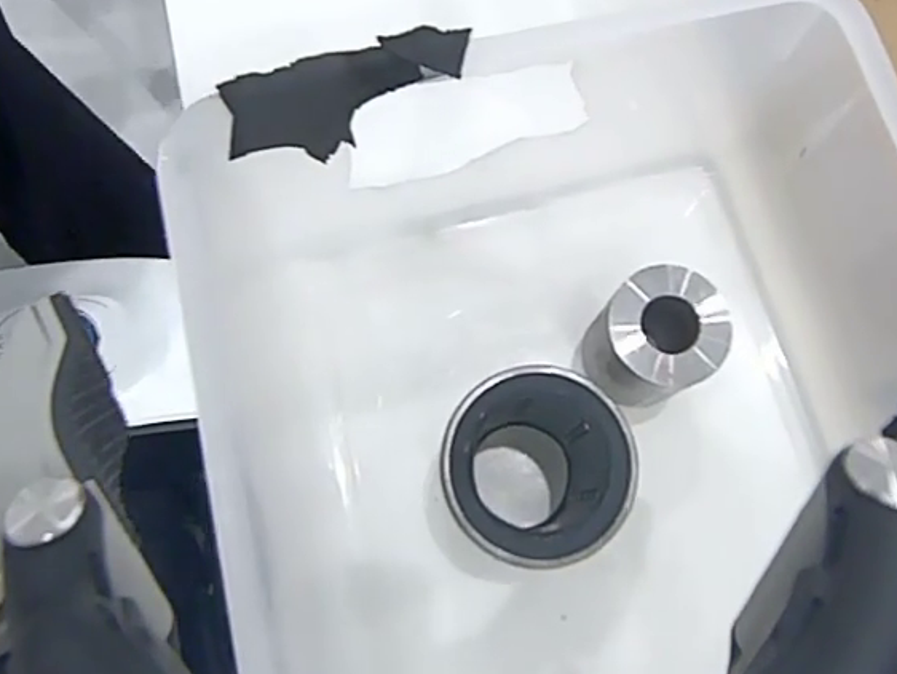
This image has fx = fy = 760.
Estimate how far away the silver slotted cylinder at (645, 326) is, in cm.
22.2
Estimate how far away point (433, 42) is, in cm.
19.9
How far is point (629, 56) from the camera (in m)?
0.220
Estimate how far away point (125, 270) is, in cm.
53.4
